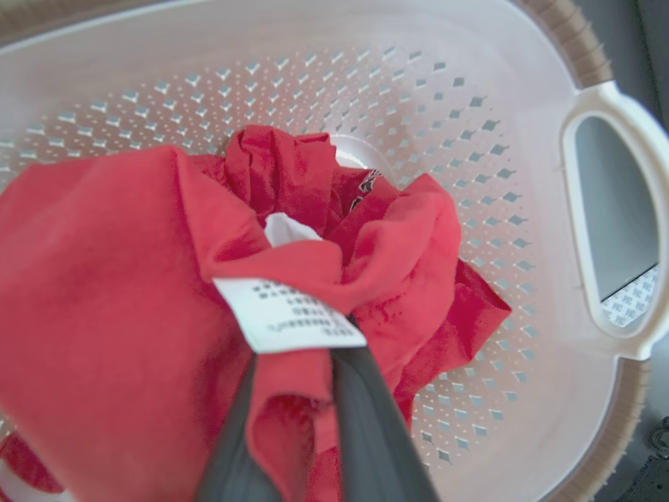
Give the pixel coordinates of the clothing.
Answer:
(88, 293)

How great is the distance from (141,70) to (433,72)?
0.13 m

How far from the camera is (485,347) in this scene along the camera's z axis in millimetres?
199

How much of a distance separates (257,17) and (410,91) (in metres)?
0.08

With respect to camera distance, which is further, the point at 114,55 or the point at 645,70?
the point at 645,70

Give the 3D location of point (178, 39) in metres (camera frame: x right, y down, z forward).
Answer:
(-0.061, -0.083, 0.130)

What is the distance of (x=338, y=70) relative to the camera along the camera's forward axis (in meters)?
0.18

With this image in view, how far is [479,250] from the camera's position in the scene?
20.0cm

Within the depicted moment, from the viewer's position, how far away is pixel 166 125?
0.579ft

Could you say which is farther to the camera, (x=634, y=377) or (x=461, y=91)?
(x=461, y=91)

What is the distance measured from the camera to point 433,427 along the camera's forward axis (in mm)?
188

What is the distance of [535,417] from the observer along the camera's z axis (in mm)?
165

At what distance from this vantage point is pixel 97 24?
107 mm

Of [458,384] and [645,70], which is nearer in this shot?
[458,384]

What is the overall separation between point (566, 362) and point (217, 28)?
8.36 inches

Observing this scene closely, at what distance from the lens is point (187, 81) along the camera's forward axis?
15.5cm

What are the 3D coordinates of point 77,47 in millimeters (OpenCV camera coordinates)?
(-89, -72, 111)

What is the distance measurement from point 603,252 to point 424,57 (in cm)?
28.6
